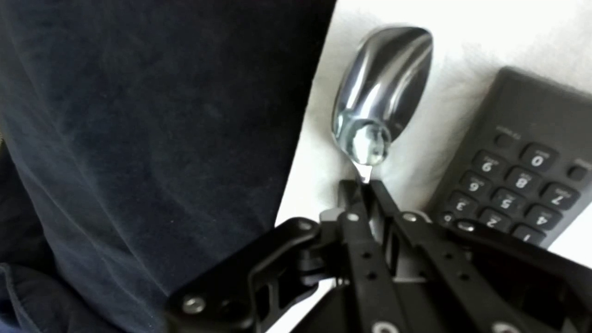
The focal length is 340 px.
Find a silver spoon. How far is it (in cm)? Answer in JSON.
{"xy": [385, 77], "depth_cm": 13.5}
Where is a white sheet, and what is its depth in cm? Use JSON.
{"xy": [527, 33], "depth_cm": 13.1}
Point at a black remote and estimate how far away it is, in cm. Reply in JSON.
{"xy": [514, 185], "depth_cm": 13.7}
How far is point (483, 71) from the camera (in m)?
0.140
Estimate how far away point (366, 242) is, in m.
0.105
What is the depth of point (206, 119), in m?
0.171
